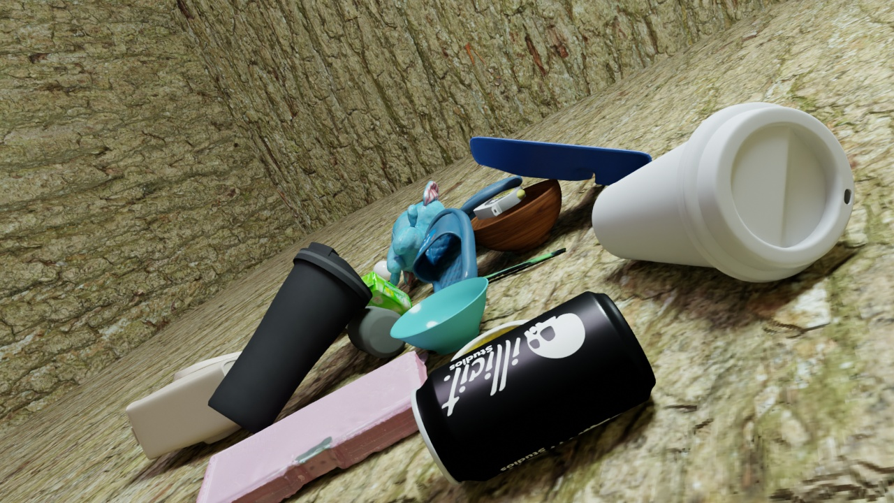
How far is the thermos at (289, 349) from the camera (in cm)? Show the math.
Opposite edges: (344, 259), (235, 423)
Actual size across the view ≈ 23.2 cm
Size in the image = √((344 − 235)² + (423 − 259)²) = 197 px
Focal length ≈ 640 px
Depth = focal length × actual size / size in the image = 640 × 23.2 / 197 = 75.4 cm
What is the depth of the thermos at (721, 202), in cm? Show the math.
Opposite edges: (594, 202), (853, 200)
Actual size across the view ≈ 22.2 cm
Size in the image = √((853 − 594)² + (202 − 200)²) = 259 px
Depth = focal length × actual size / size in the image = 640 × 22.2 / 259 = 54.9 cm
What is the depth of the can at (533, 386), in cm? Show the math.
Opposite edges: (425, 442), (635, 335)
Actual size across the view ≈ 15.7 cm
Size in the image = √((635 − 425)² + (442 − 335)²) = 236 px
Depth = focal length × actual size / size in the image = 640 × 15.7 / 236 = 42.6 cm
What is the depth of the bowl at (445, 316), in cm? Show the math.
Opposite edges: (392, 337), (486, 279)
Actual size across the view ≈ 12.2 cm
Size in the image = √((486 − 392)² + (337 − 279)²) = 110 px
Depth = focal length × actual size / size in the image = 640 × 12.2 / 110 = 71.0 cm
